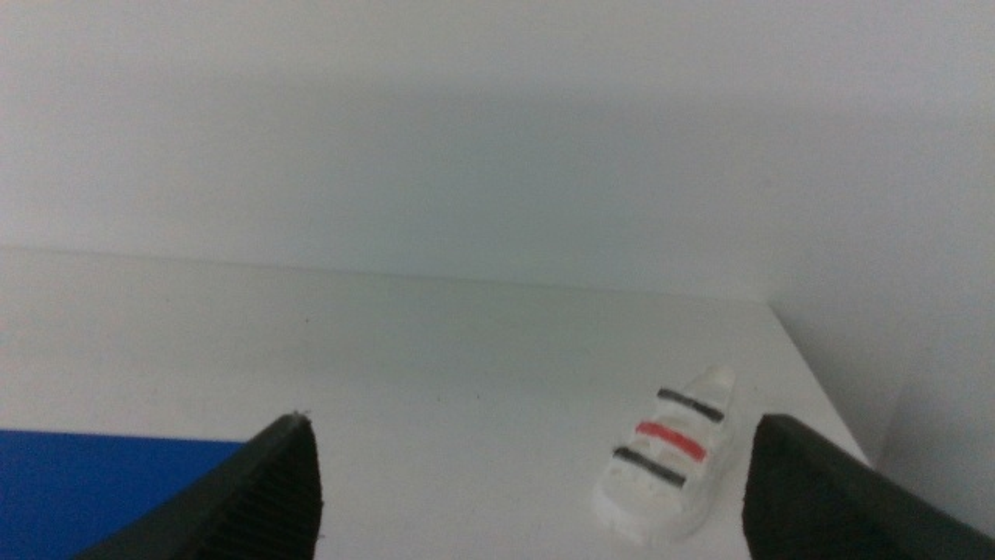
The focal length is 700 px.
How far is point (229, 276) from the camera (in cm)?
61.6
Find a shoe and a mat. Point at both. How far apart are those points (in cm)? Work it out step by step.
Shoe: at (669, 458), depth: about 38.8 cm
Mat: at (108, 490), depth: about 37.6 cm
Offset in the image plane: about 30.2 cm
Depth offset = 38.8 - 37.6 = 1.2 cm
Distance = sqrt(offset in the image plane^2 + depth offset^2) = sqrt(30.2^2 + 1.2^2) = 30.2 cm
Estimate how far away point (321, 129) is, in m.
0.609
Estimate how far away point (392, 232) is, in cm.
64.8
